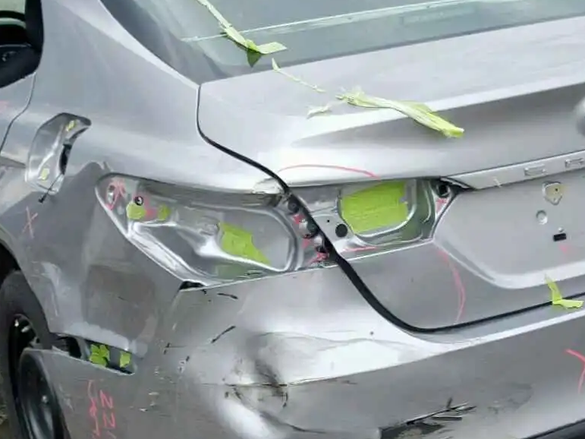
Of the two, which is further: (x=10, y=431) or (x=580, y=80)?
(x=10, y=431)

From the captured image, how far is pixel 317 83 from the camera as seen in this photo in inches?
116

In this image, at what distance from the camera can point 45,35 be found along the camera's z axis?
363cm

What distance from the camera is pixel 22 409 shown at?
3.78 metres

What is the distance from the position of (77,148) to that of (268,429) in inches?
36.6

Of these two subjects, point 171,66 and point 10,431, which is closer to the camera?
point 171,66

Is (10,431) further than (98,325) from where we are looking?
Yes

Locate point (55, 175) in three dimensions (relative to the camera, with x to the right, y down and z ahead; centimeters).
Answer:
(-59, -11, 329)

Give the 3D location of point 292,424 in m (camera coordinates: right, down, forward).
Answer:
(0.00, 0.42, 2.66)

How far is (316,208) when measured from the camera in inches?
105

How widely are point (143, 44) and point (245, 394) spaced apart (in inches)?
38.8

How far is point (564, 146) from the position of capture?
2831mm

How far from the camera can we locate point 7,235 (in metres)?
3.56

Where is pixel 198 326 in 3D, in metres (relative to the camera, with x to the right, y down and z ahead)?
(-0.19, 0.22, 2.72)

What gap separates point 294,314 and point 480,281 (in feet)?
1.36

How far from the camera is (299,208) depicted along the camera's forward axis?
2.67 m

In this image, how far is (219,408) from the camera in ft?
8.88

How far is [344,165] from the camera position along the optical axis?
266 cm

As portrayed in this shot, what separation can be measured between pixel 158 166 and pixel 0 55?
1461 mm

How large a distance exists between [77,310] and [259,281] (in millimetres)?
638

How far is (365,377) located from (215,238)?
0.42 m
